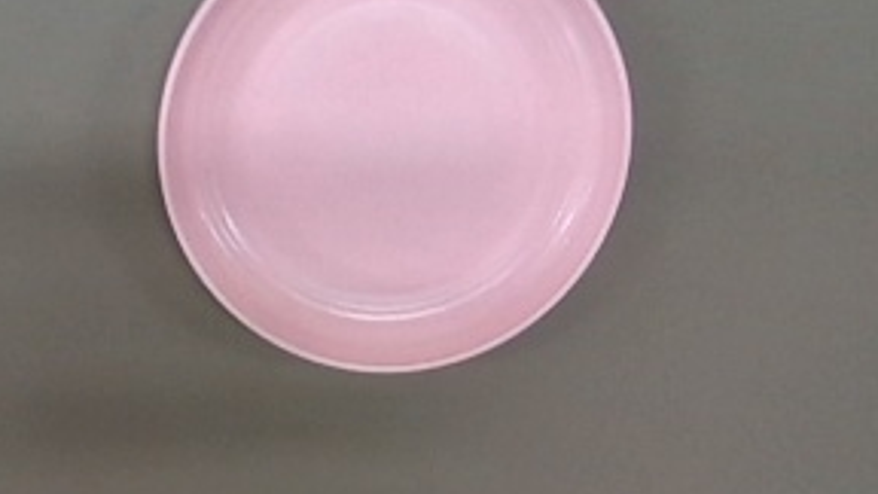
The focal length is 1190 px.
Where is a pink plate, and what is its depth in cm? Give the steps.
Location: (397, 135)
Opposite edges: (157, 135), (632, 135)
Apparent size = 632 − 157 = 475 px
Physical size ≈ 19.9 cm
Distance = focal length × physical size / apparent size = 1190 × 19.9 / 475 = 49.9 cm
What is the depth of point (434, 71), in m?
0.501
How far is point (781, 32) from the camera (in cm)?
50.5
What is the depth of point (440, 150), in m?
0.514
